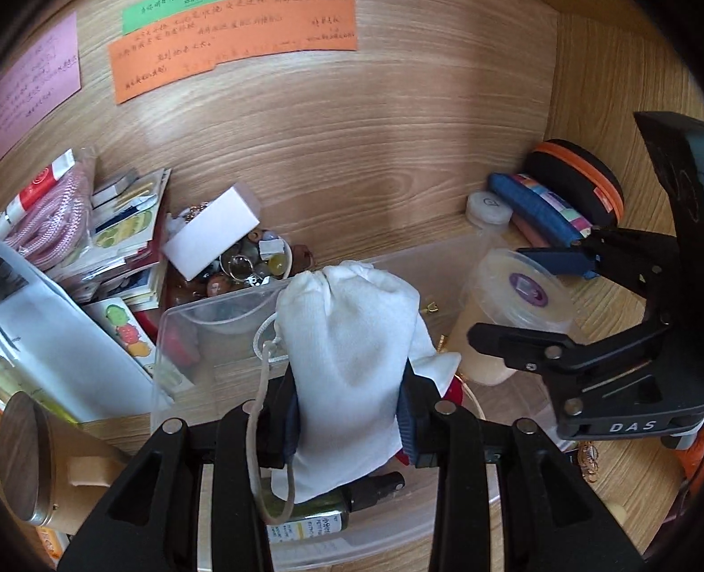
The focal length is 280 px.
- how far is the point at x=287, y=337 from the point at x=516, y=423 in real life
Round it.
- 8 centimeters
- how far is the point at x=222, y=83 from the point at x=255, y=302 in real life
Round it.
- 18 centimeters
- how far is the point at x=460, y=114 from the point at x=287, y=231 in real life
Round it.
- 24 centimeters
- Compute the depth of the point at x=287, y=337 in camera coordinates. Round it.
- 10 centimeters
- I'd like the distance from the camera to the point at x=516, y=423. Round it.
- 6 centimeters
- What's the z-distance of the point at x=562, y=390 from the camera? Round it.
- 8 centimeters
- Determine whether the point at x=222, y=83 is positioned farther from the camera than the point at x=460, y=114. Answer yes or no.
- no
